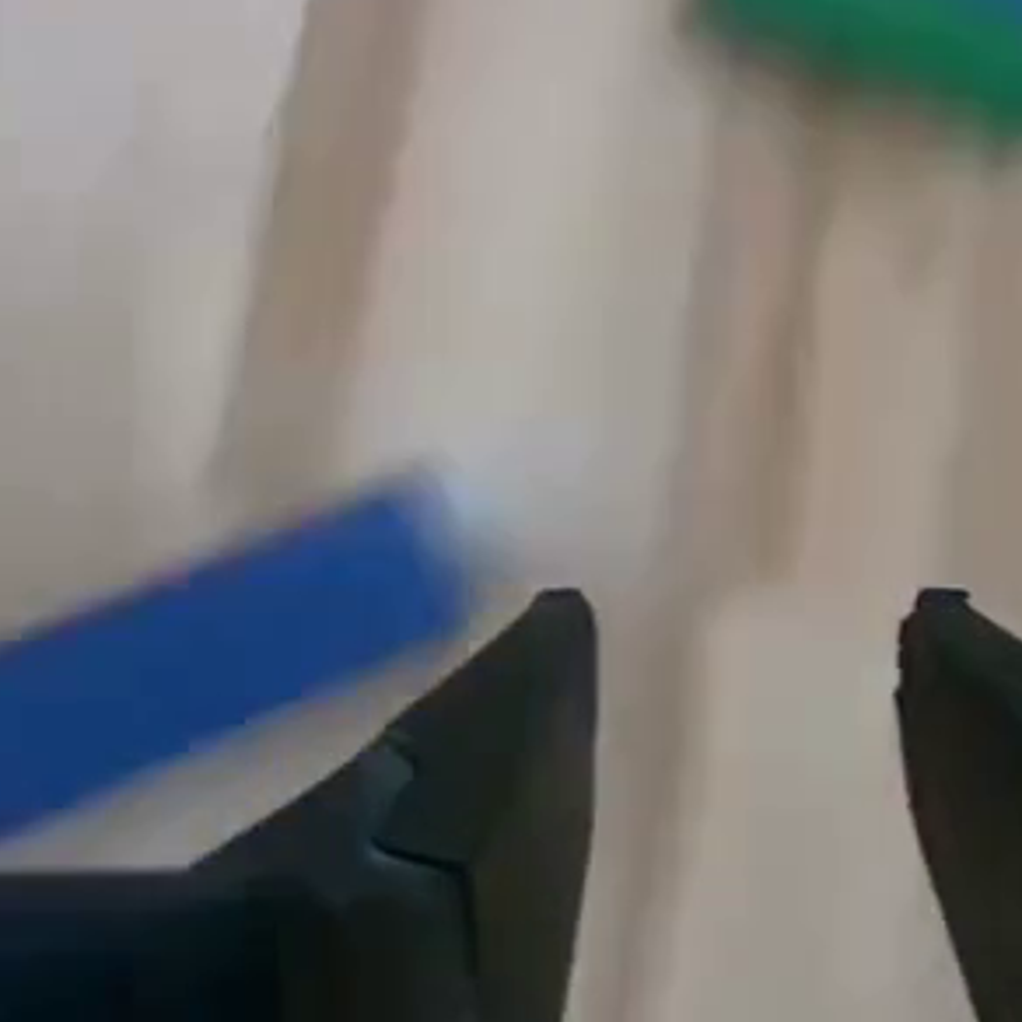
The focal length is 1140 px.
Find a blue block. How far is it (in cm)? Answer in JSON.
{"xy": [183, 659], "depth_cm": 16.7}
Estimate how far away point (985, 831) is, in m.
0.083
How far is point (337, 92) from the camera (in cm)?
18.3
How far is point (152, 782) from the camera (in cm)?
16.6
